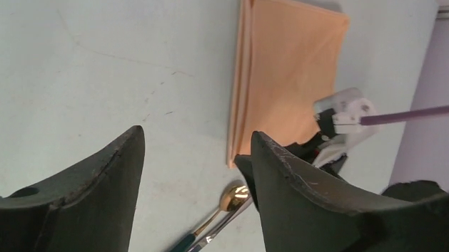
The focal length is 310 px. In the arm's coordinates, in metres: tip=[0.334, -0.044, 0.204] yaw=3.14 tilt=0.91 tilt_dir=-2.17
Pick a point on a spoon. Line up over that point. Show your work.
Spoon: pixel (235, 196)
Where the gripper would land: (83, 92)
Gap right in the picture ≈ 0.202 m
Gap up in the picture ≈ -0.172 m
Picture right, in the arm's axes = (cos(yaw), sin(yaw)) = (cos(3.14), sin(3.14)) = (-1.000, 0.002)
Picture up, in the arm's axes = (-sin(yaw), cos(yaw)) = (-0.002, -1.000)
Move = gap right × picture right + gap up × picture up = 0.202 × (-1.000, 0.002) + (-0.172) × (-0.002, -1.000) = (-0.202, 0.172) m
Goal = tip + move = (0.334, -0.044) + (-0.202, 0.172) = (0.132, 0.128) m
Distance to move = √((-0.202)² + 0.172²) = 0.265 m
Lined up to begin with (within 0.02 m)? 0.265 ≥ 0.02, so no
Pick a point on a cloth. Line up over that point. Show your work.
Cloth: pixel (292, 32)
Where the gripper would land: (83, 92)
Gap right in the picture ≈ 0.312 m
Gap up in the picture ≈ 0.065 m
Picture right, in the arm's axes = (cos(yaw), sin(yaw)) = (cos(3.14), sin(3.14)) = (-1.000, 0.002)
Picture up, in the arm's axes = (-sin(yaw), cos(yaw)) = (-0.002, -1.000)
Move = gap right × picture right + gap up × picture up = 0.312 × (-1.000, 0.002) + 0.065 × (-0.002, -1.000) = (-0.312, -0.064) m
Goal = tip + move = (0.334, -0.044) + (-0.312, -0.064) = (0.022, -0.108) m
Distance to move = √((-0.312)² + (-0.064)²) = 0.318 m
Lined up to begin with (within 0.02 m)? 0.318 ≥ 0.02, so no
